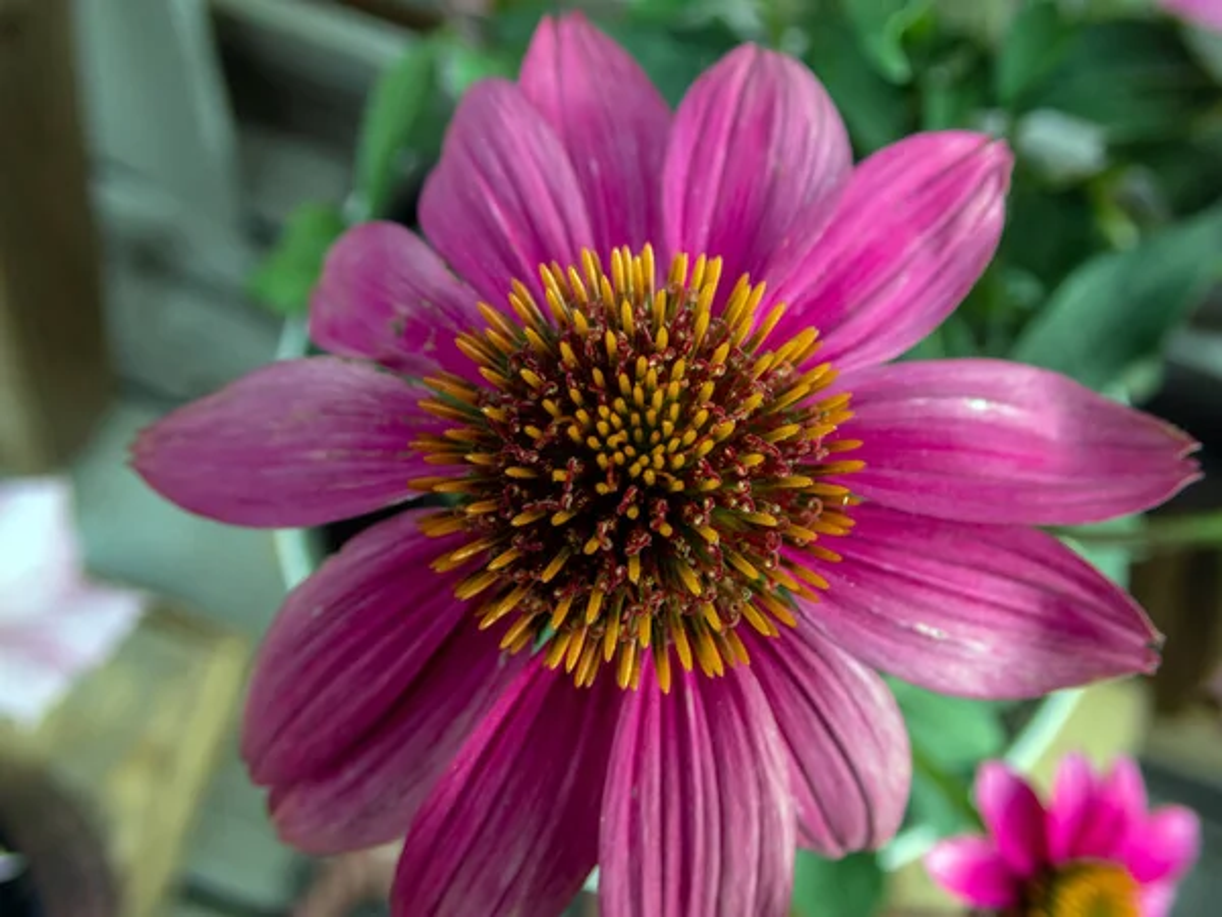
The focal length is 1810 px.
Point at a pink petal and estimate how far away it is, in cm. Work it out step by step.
Location: (1007, 445)
Endpoints: (848, 424), (1198, 473)
Size in pixels = √((1198 - 848)² + (473 - 424)²) = 353 px
Physical size ≈ 2.8 cm
Depth = focal length · physical size / size in pixels = 1810 · 2.8 / 353 = 14.4 cm
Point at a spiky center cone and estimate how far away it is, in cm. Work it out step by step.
Location: (638, 467)
Endpoints: (593, 255), (667, 687)
Size in pixels = √((667 - 593)² + (687 - 255)²) = 438 px
Physical size ≈ 3.6 cm
Depth = focal length · physical size / size in pixels = 1810 · 3.6 / 438 = 14.9 cm
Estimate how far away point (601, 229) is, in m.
0.154
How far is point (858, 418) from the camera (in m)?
0.148
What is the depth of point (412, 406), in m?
0.151
